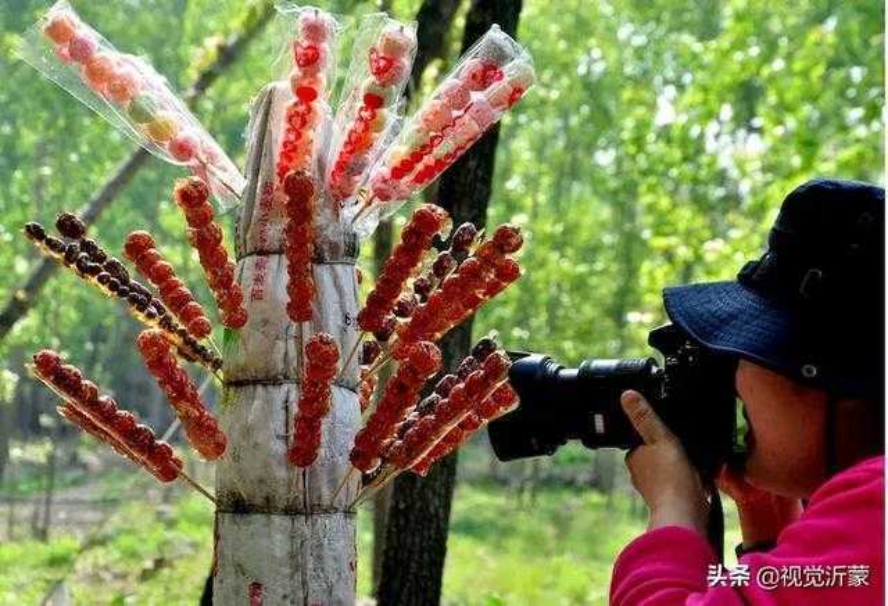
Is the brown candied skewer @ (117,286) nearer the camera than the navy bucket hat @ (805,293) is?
no
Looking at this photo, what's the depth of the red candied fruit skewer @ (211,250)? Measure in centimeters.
188.5 cm
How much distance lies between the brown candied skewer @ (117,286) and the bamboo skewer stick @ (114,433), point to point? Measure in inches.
6.9 in
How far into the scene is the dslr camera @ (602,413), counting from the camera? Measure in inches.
70.1 in
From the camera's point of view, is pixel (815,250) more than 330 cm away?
no
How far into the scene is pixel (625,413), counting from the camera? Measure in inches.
69.4 in
